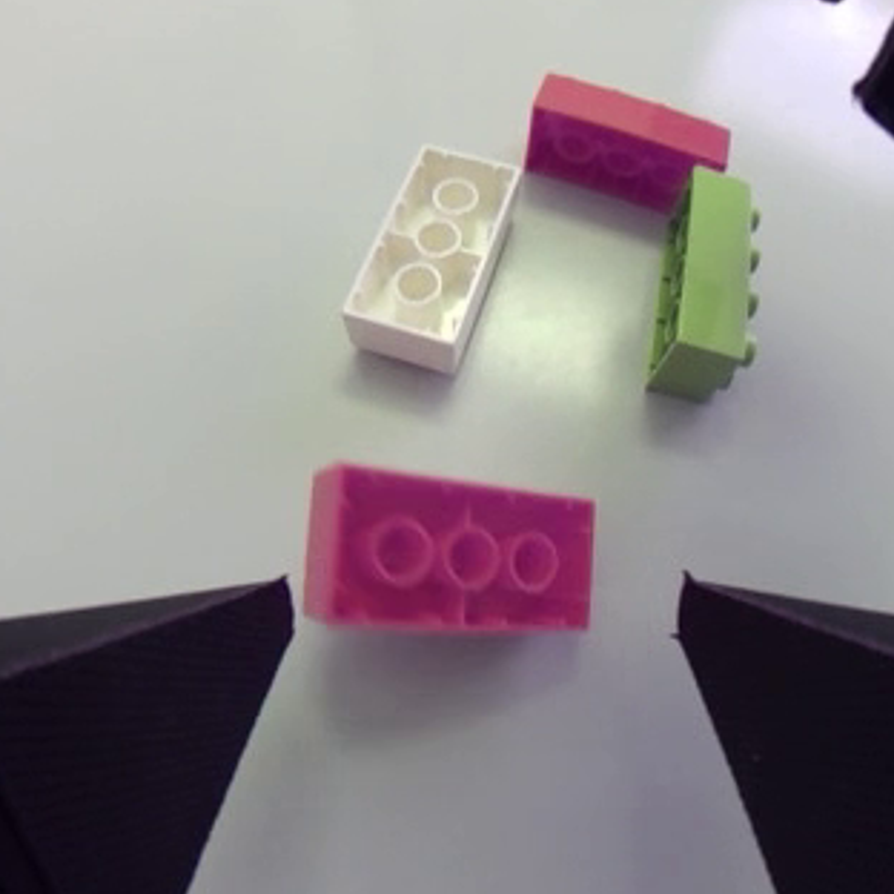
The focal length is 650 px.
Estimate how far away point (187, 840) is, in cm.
7.1
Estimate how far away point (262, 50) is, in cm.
23.3
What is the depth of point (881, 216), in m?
0.217
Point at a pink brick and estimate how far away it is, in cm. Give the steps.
Position in the image: (451, 545)
Opposite edges: (444, 629), (455, 483)
Size in pixels = sqrt((455 - 444)^2 + (629 - 483)^2) = 146 px
Actual size: about 3.1 cm
Depth = focal length * actual size / size in pixels = 650 * 3.1 / 146 = 13.8 cm
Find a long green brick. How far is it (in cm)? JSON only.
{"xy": [700, 285], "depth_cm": 16.3}
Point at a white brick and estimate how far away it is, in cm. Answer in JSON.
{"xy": [428, 253], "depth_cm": 17.5}
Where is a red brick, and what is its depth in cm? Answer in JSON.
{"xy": [628, 141], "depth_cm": 18.5}
